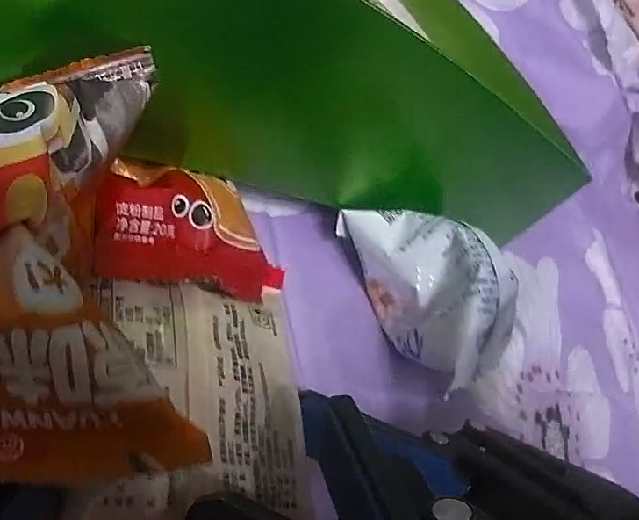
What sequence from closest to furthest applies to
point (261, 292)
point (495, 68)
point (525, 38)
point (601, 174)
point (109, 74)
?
point (109, 74) < point (261, 292) < point (495, 68) < point (525, 38) < point (601, 174)

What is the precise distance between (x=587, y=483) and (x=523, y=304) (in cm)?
16.6

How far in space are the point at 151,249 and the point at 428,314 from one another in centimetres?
9.7

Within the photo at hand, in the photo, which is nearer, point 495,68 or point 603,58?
point 495,68

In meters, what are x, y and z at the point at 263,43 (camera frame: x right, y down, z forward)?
(-0.011, -0.050, 0.119)

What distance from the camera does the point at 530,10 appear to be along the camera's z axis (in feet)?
1.809

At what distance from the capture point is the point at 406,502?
0.083 metres

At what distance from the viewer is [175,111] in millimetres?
130

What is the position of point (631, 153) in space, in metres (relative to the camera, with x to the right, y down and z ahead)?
(0.498, -0.161, 0.735)

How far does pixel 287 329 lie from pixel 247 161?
0.053 metres

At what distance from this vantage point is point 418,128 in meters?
0.167

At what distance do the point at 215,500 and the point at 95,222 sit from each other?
2.57 inches

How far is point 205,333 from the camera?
0.132m

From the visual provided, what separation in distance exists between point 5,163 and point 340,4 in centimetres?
8.2

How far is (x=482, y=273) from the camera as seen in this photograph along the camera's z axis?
0.176m

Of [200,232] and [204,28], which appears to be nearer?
[204,28]

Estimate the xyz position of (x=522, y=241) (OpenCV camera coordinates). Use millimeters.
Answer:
(140, -12, 351)

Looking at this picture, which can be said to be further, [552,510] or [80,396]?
[552,510]

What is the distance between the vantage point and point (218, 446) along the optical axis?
0.385 ft

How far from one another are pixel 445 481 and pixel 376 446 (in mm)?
54

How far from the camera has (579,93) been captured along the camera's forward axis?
59.5 cm

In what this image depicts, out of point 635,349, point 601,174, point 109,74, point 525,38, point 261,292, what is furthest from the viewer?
point 601,174

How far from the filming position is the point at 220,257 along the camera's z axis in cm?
14.4
